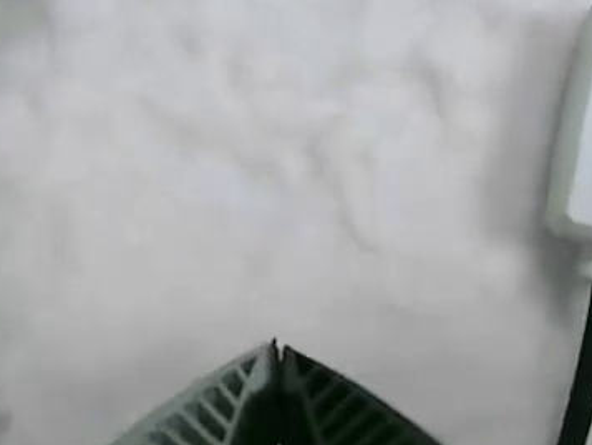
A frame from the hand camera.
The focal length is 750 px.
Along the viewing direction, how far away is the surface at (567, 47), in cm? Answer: ~13.3 cm
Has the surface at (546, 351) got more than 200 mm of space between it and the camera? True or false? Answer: false
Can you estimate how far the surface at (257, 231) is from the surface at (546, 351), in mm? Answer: ~58 mm
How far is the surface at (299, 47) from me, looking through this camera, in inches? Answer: ~5.6 in
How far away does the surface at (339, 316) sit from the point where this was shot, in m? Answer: ~0.143 m
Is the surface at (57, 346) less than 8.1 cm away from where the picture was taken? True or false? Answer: false
